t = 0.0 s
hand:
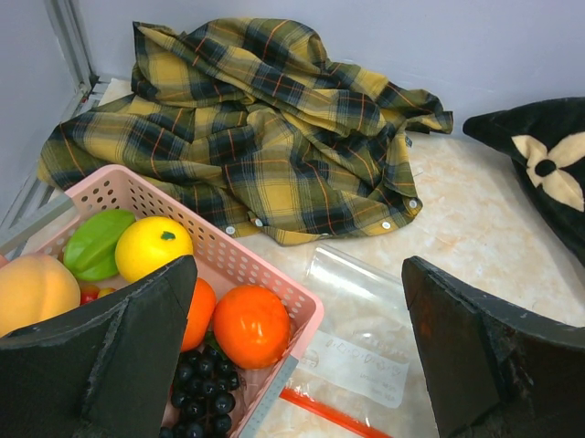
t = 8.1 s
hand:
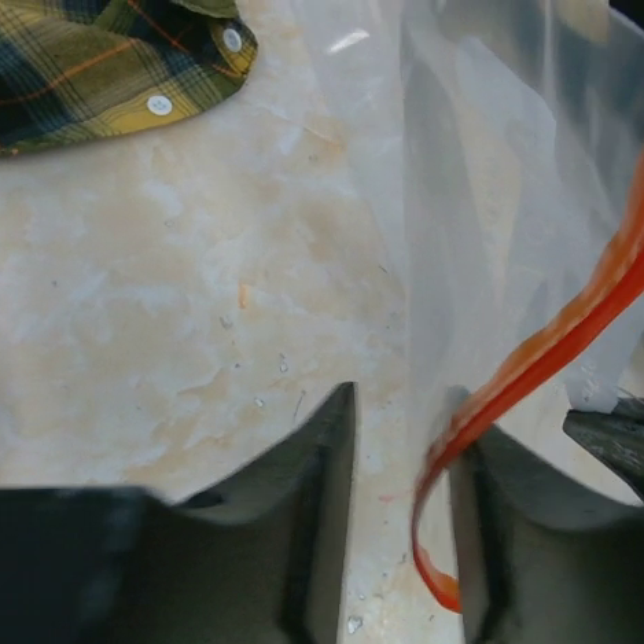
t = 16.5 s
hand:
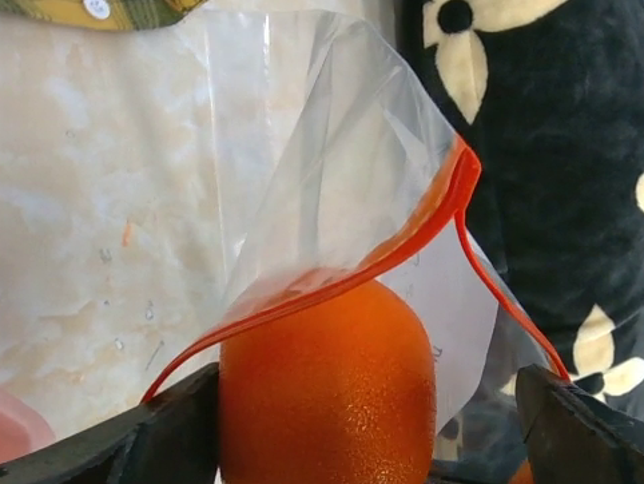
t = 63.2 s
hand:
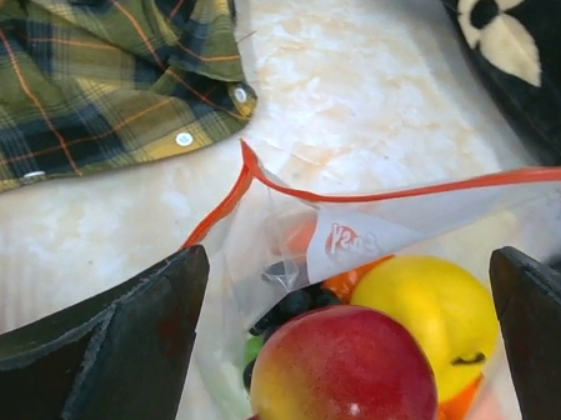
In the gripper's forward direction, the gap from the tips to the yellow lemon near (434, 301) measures 0.038 m.
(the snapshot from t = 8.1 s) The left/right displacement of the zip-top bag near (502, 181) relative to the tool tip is 0.074 m to the right.
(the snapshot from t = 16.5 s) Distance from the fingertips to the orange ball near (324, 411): 0.031 m.
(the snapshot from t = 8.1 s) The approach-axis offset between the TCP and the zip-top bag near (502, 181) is 0.266 m.
